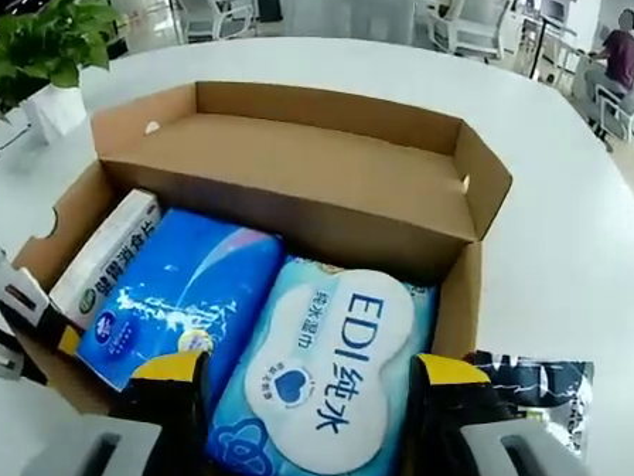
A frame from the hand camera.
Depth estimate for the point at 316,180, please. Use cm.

18.3

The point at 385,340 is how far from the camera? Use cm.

14.2

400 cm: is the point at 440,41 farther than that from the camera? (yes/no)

No

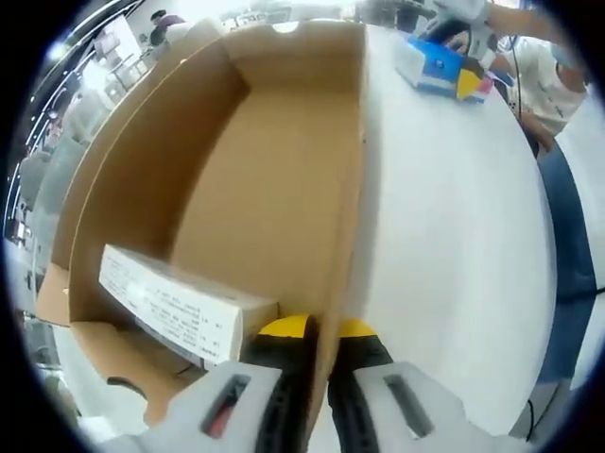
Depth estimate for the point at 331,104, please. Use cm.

17.9

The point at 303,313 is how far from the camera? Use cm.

12.5

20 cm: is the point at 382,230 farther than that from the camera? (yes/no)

No

